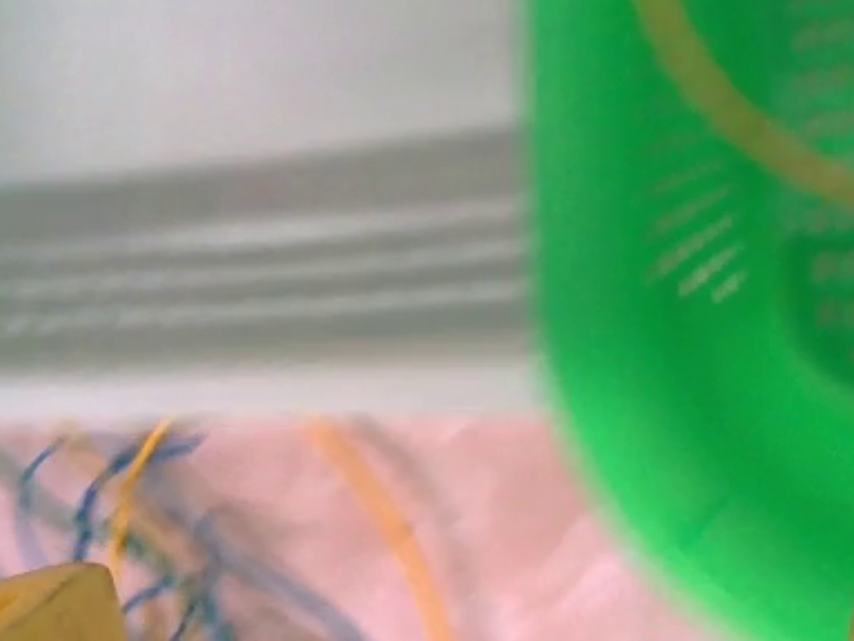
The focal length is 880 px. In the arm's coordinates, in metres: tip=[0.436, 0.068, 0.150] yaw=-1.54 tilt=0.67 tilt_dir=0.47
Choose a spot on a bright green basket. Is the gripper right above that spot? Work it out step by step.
Bright green basket: pixel (661, 401)
Going straight down, the gripper lands at: (660, 490)
Offset right in the image ≈ 0.013 m
Offset up in the image ≈ 0.022 m
Image right, in the arm's axes = (cos(yaw), sin(yaw)) = (cos(-1.54), sin(-1.54)) = (0.031, -1.000)
Image up, in the arm's axes = (-sin(yaw), cos(yaw)) = (1.000, 0.031)
Move = offset right × image right + offset up × image up = 0.013 × (0.031, -1.000) + 0.022 × (1.000, 0.031) = (0.022, -0.012) m
New position = tip + move = (0.436, 0.068) + (0.022, -0.012) = (0.458, 0.056) m
Length of the move = √(0.022² + (-0.012)²) = 0.025 m
Lined up (within 0.02 m)? 0.025 ≥ 0.02, so no
